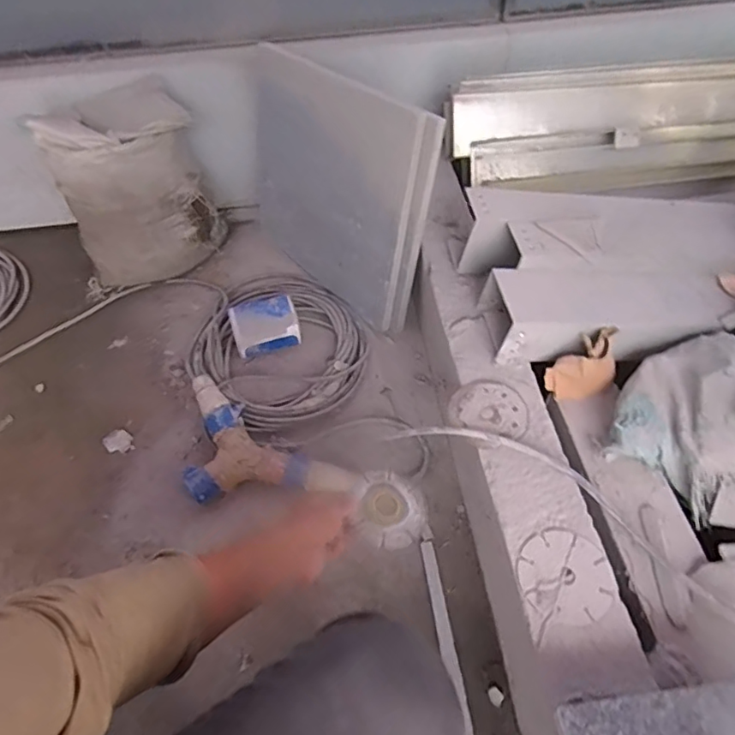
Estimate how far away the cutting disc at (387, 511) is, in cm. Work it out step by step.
Edges: (390, 472), (390, 550)
Actual size ≈ 9.5 cm
Size in the image = 550 - 472 = 78 px
Focal length ≈ 540 px
Depth = focal length · actual size / size in the image = 540 · 9.5 / 78 = 65.8 cm
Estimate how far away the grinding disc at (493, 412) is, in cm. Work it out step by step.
Edges: (449, 399), (529, 417)
Actual size ≈ 11.2 cm
Size in the image = √((529 - 449)² + (417 - 399)²) = 82 px
Depth = focal length · actual size / size in the image = 540 · 11.2 / 82 = 73.8 cm
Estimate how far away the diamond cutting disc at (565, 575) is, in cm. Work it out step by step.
Edges: (551, 526), (579, 626)
Actual size ≈ 11.5 cm
Size in the image = √((579 - 551)² + (626 - 526)²) = 104 px
Depth = focal length · actual size / size in the image = 540 · 11.5 / 104 = 59.7 cm
